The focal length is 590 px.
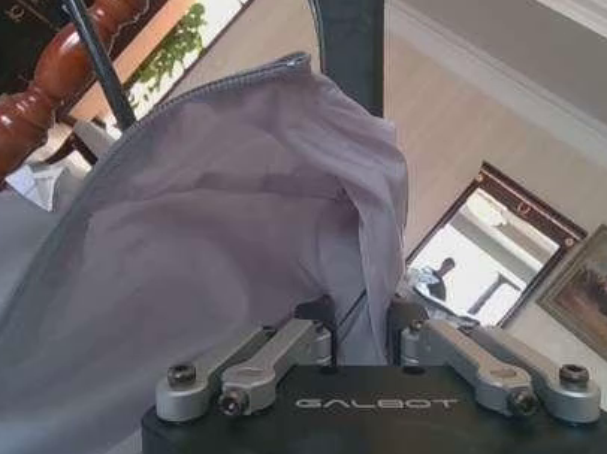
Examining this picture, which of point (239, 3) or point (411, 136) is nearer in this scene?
point (411, 136)

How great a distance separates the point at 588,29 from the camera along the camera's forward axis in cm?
270.7

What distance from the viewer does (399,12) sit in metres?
4.21

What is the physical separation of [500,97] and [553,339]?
5.199 ft

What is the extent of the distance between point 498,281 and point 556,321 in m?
0.39

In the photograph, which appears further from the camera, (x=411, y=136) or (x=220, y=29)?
(x=220, y=29)

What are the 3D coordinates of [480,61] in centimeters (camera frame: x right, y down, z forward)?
(122.1, -113.9, 390.6)

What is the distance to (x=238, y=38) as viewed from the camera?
469.8 cm

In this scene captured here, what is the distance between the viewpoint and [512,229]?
354.3cm

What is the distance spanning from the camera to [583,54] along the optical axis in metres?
2.95

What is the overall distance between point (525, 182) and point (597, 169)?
430mm

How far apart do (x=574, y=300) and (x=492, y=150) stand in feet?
3.49

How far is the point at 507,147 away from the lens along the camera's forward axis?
146.34 inches

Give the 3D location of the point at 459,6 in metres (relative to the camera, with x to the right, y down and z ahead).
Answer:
(0.978, -1.381, 3.525)

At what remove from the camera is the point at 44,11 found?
3293 millimetres

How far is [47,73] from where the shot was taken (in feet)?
2.86

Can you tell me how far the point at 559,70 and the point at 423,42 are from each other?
3.641 feet

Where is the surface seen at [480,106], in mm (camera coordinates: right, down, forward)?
(1194, -811, 3845)

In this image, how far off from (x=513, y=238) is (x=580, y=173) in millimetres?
584

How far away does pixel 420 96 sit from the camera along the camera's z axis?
13.169ft
